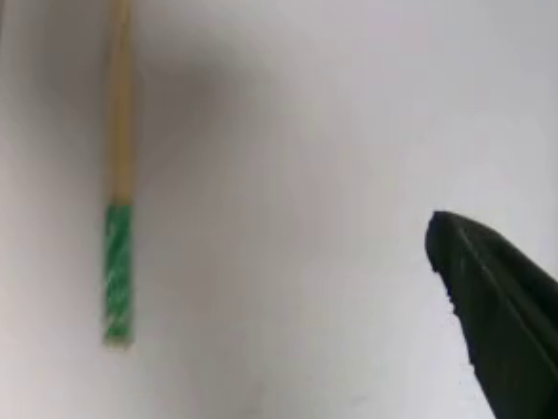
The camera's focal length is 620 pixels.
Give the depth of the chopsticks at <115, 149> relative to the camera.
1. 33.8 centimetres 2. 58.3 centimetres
1. 33.8 centimetres
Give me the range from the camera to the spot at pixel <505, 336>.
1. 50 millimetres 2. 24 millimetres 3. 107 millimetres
3. 107 millimetres
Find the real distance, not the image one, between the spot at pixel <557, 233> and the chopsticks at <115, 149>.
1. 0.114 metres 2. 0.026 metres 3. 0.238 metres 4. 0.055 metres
3. 0.238 metres
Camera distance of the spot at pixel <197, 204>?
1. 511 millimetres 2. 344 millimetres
2. 344 millimetres
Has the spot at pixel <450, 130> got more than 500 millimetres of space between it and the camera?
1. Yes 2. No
2. No
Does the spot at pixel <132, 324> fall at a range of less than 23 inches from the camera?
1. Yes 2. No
1. Yes
